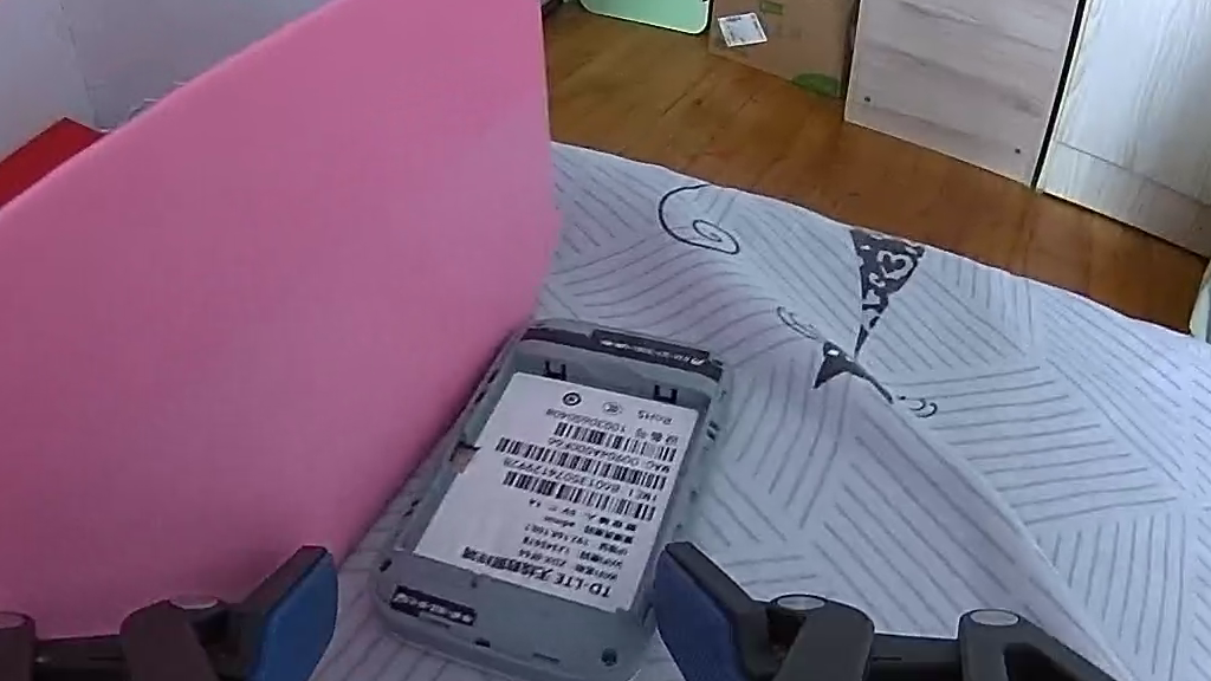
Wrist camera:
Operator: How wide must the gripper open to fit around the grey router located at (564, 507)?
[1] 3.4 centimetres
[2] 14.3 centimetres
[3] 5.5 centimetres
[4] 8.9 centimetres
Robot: [3]
